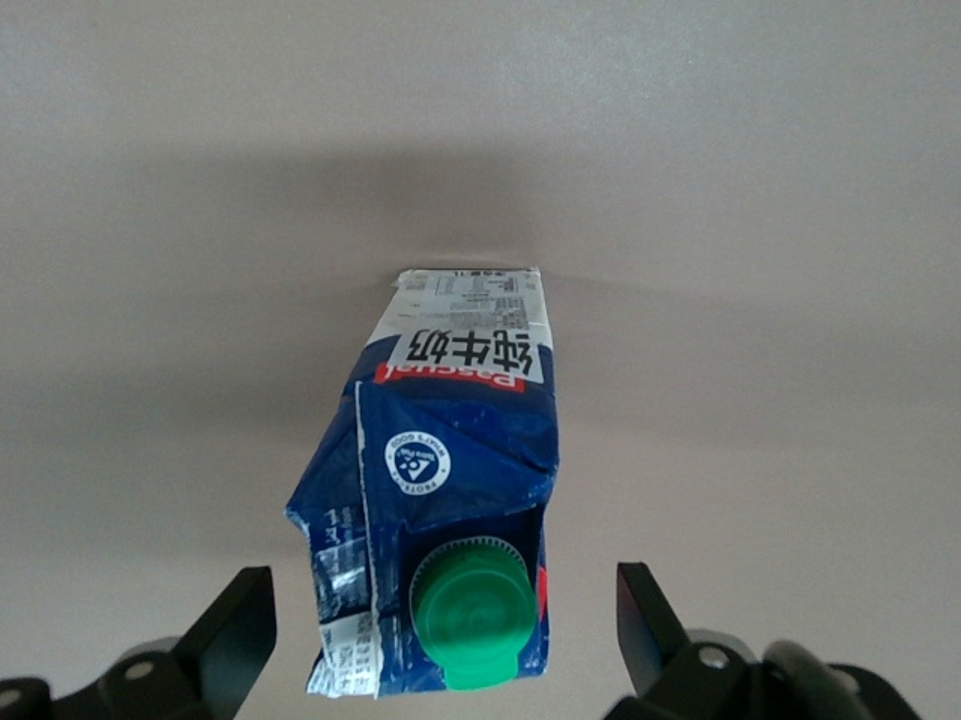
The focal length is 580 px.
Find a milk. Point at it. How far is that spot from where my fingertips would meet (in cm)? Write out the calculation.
Where the fingertips would meet: pixel (445, 573), depth ~ 16.4 cm
Milk: pixel (443, 510), depth ~ 14.1 cm
Forward = object depth - fingertip depth = 14.1 - 16.4 = -2.3 cm
Right of the fingertips ~ 0.1 cm
Down from the fingertips ~ -2.4 cm
Straight-line distance = sqrt(forward**2 + right**2 + down**2) = sqrt((-2.3)**2 + 0.1**2 + (-2.4)**2) = 3.3 cm
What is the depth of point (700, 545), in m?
0.38
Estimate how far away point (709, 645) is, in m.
0.11
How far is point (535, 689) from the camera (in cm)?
43.3
